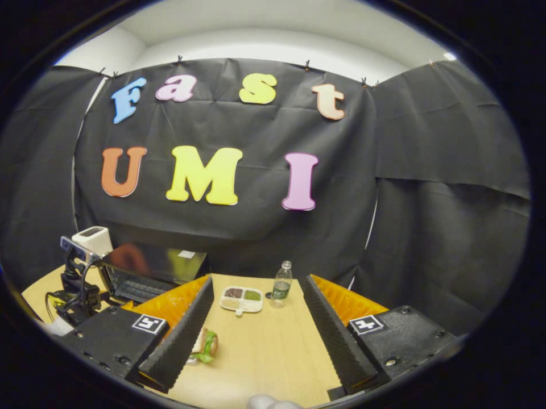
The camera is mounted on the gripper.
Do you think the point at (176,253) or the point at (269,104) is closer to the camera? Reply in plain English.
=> Of the point at (176,253) and the point at (269,104), the lower depth value goes to the point at (176,253).
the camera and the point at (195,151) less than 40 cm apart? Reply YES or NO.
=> NO
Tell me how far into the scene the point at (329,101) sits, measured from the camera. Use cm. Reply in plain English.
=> The point at (329,101) has a depth from the camera of 80.3 cm.
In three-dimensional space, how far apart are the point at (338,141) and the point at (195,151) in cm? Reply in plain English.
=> The actual distance between the point at (338,141) and the point at (195,151) is close to 68.0 cm.
